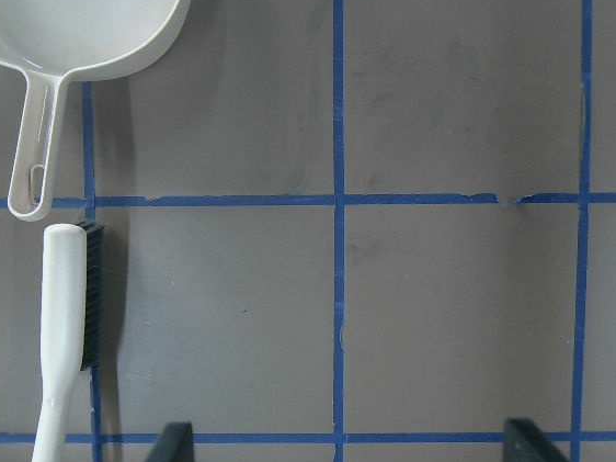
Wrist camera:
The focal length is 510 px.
Tell me which way, left or right, the TCP should go for the white brush handle near x=63, y=300. left
Moving forward 50 cm along where it's aimed, does the hand stay short of the white brush handle near x=63, y=300? Yes or no? No.
